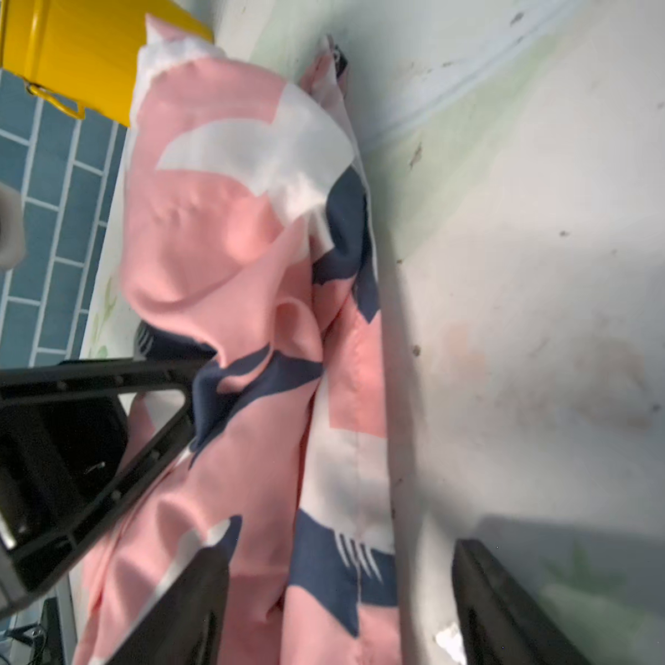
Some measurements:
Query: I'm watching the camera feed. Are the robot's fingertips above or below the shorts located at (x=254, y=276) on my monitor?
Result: The robot's fingertips appear below the shorts located at (x=254, y=276) in the image.
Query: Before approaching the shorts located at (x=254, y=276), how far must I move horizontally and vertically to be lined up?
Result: It needs 0.022 metres left and 0.055 metres up.
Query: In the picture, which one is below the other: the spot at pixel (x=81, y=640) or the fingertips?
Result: The spot at pixel (x=81, y=640) appears below the fingertips in the picture.
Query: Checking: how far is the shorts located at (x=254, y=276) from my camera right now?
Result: I'd say 0.107 metres.
